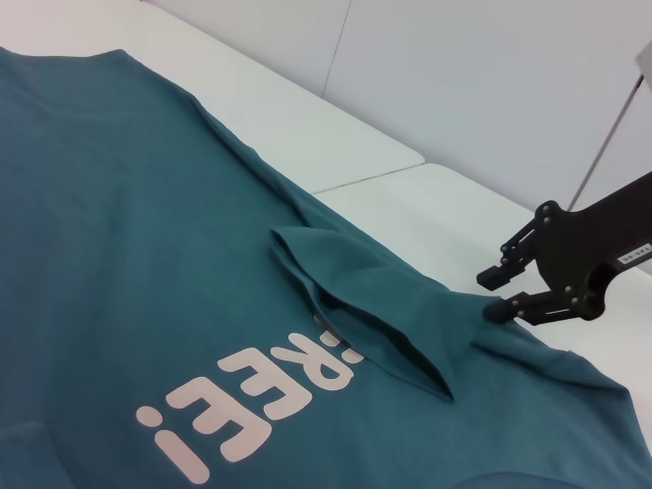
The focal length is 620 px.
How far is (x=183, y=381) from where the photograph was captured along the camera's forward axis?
336mm

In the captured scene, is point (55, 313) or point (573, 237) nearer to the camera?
point (55, 313)

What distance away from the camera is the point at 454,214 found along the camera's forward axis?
0.685 meters

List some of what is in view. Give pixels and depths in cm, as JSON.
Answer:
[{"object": "soft matte shirt", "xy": [123, 223], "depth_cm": 45.1}]

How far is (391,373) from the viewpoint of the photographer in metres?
0.399

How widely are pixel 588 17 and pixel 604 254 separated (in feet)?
1.352

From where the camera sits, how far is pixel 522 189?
0.785 metres

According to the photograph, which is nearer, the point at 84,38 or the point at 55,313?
the point at 55,313

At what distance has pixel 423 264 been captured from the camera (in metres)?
0.554

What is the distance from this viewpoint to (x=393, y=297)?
1.512 ft

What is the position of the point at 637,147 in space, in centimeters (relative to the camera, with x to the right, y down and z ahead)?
(35.4, -11.3, 69.9)

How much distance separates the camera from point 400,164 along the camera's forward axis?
774 mm

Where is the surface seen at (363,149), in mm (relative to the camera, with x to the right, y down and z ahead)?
(55, -125, 778)

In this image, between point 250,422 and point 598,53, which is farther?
point 598,53

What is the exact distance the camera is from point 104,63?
2.386 feet

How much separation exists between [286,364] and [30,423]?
144 millimetres

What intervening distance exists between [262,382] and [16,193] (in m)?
0.231

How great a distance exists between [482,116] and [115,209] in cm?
50.3
